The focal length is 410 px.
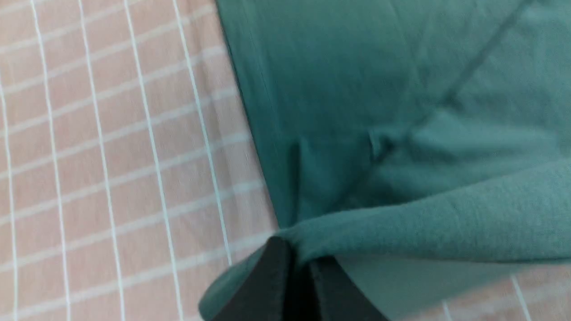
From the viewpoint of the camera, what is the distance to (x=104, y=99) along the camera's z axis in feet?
1.236

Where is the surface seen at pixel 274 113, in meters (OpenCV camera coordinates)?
(-0.009, -0.038, 0.331)

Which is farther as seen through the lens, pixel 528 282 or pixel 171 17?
pixel 171 17

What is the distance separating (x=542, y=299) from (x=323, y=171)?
0.165 meters

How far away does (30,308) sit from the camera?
341 millimetres

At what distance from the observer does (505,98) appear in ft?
0.955

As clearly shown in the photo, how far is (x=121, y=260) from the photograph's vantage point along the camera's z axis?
33.4cm

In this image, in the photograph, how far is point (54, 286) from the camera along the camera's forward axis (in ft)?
1.121

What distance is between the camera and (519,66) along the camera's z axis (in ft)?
0.968

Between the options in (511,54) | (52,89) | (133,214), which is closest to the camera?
(511,54)

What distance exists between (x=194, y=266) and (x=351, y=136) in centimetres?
15.9

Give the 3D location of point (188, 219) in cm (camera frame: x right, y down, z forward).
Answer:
(-7.9, 4.8, 33.1)

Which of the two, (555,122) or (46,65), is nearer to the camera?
(555,122)

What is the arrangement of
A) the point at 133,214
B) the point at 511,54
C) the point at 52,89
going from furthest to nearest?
the point at 52,89 > the point at 133,214 > the point at 511,54

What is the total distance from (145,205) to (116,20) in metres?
0.185

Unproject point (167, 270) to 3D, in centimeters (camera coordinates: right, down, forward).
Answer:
(-9.4, 8.8, 32.4)

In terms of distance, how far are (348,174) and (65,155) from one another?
256mm

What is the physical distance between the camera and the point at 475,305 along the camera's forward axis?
26.5 cm

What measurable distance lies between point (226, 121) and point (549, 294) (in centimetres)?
26.3

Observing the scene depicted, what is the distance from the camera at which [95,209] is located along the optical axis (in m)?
0.351

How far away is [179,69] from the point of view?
367mm

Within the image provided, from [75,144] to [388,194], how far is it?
0.280 m

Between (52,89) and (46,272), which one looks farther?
(52,89)
